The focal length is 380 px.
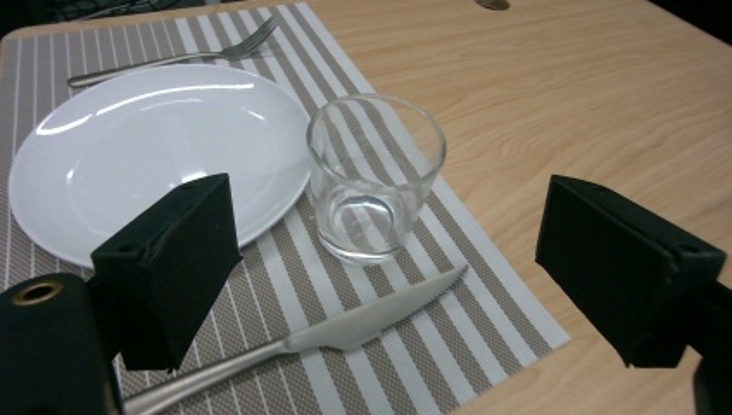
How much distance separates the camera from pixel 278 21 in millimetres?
428

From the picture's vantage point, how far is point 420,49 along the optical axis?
0.418 meters

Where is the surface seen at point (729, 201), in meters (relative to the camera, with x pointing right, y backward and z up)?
(0.309, -0.317, 0.005)

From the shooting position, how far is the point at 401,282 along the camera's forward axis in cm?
24.3

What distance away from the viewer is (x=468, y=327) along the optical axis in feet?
0.751

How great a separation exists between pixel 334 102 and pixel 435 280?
0.412 ft

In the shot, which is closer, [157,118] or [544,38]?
[157,118]

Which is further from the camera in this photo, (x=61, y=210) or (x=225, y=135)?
(x=225, y=135)

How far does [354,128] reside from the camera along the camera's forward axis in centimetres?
22.7

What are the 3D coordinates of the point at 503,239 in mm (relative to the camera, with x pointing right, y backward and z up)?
(99, -271, -23)

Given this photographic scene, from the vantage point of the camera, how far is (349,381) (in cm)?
20.5

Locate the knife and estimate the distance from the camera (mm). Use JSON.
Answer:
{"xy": [346, 329], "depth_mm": 216}

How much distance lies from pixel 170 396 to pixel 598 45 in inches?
22.00

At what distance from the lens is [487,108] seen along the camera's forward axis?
365 mm

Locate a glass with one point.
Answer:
(375,175)

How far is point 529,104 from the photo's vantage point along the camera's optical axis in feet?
1.225

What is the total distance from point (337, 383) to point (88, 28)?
1.419 ft

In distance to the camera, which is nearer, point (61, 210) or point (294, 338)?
point (294, 338)

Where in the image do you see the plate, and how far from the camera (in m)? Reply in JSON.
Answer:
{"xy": [130, 147], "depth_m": 0.286}

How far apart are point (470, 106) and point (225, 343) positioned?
0.294 meters
